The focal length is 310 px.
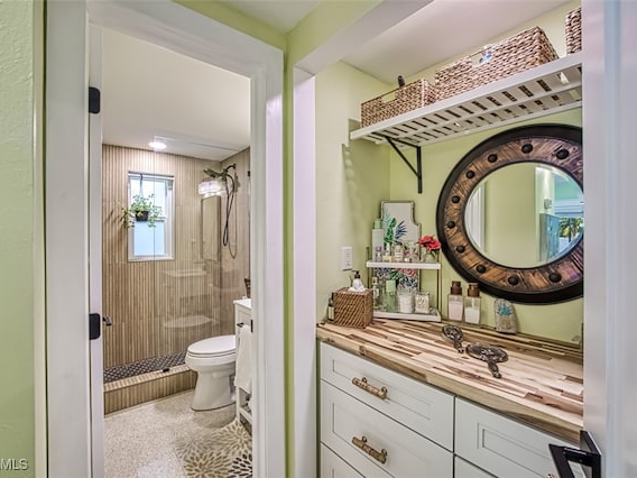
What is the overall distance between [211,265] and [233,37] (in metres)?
2.53

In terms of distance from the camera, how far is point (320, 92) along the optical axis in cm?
150

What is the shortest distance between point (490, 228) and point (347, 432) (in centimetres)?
111

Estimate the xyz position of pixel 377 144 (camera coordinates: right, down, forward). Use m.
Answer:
(0.33, -0.53, 1.74)

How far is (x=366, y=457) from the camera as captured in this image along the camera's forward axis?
1211mm

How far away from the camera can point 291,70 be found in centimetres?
135

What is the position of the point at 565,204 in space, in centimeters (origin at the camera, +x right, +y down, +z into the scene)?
(98, -14, 125)

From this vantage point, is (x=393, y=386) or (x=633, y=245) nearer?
(x=633, y=245)

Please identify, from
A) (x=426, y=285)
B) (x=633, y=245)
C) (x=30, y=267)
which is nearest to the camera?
(x=633, y=245)

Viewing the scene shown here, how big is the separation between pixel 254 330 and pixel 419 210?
107 centimetres

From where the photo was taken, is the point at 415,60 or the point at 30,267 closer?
the point at 30,267

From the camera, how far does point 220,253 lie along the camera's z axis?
330 cm

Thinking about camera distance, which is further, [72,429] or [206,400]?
[206,400]

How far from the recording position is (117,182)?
2.90 meters

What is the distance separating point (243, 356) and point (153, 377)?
111 cm

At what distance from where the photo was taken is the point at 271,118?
4.35ft

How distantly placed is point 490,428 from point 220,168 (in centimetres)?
315

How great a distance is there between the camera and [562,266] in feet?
4.14

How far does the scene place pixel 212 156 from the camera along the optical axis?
3.22m

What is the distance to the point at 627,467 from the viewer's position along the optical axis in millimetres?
400

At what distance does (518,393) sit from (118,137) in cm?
324

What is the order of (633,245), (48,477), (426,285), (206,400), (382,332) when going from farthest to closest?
1. (206,400)
2. (426,285)
3. (382,332)
4. (48,477)
5. (633,245)

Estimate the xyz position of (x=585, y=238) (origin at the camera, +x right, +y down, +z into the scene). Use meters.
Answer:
(0.47, 0.00, 0.55)
